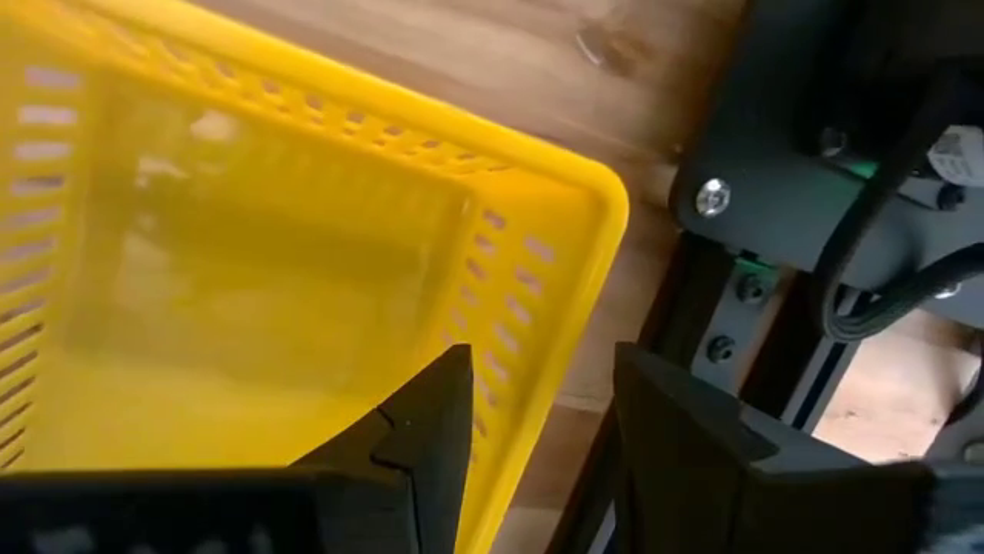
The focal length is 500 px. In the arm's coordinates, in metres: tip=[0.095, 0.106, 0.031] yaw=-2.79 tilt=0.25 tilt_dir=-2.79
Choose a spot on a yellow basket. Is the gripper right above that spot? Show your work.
Yellow basket: pixel (279, 225)
Where the gripper would land: (549, 365)
Gap right in the image ≈ -0.060 m
Gap up in the image ≈ 0.023 m
Image right, in the arm's axes = (cos(yaw), sin(yaw)) = (cos(-2.79), sin(-2.79)) = (-0.939, -0.344)
Image up, in the arm's axes = (-sin(yaw), cos(yaw)) = (0.344, -0.939)
Move = gap right × image right + gap up × image up = -0.060 × (-0.939, -0.344) + 0.023 × (0.344, -0.939) = (0.064, -0.001) m
New position = tip + move = (0.095, 0.106) + (0.064, -0.001) = (0.159, 0.105) m
Length of the move = √(0.064² + (-0.001)²) = 0.064 m
Lined up (within 0.02 m)? 0.064 ≥ 0.02, so no
